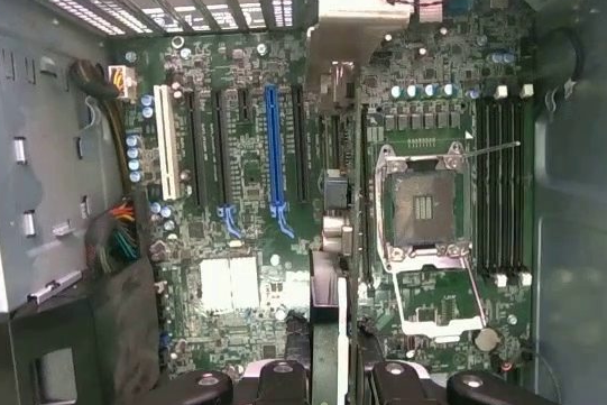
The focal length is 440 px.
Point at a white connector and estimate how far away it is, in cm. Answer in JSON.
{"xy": [162, 97], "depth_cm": 32.8}
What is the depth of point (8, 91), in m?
0.22
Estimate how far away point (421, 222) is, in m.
0.35
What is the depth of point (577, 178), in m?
0.30
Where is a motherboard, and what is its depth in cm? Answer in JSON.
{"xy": [239, 157], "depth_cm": 34.6}
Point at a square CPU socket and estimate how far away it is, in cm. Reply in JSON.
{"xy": [424, 196], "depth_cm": 35.3}
